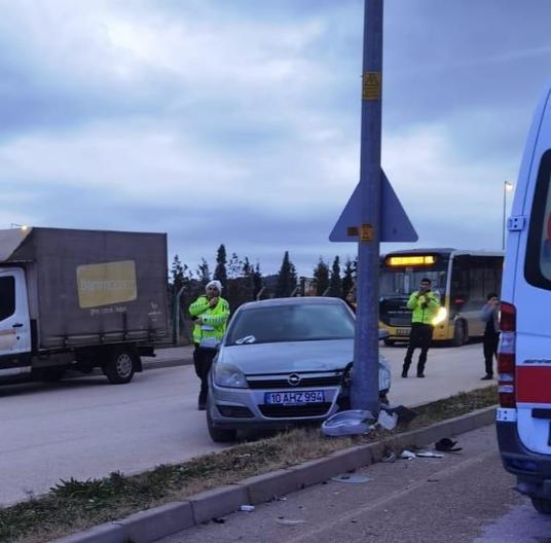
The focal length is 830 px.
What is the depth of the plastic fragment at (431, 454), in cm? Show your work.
Endpoints: (415, 453), (443, 454)
True size ≈ 28.4 cm
Size in pixels = √((443 - 415)² + (454 - 453)²) = 28 px
Distance = focal length · true size / size in pixels = 830 · 28.4 / 28 = 841.9 cm
